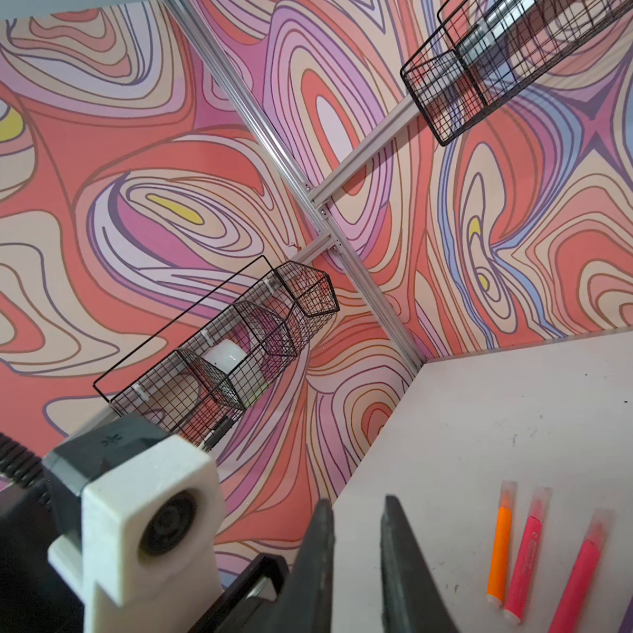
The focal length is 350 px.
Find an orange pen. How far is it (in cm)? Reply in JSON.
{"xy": [508, 491], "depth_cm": 45.4}
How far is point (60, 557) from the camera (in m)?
0.117
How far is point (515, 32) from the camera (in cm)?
43.2
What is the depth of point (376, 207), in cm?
74.7
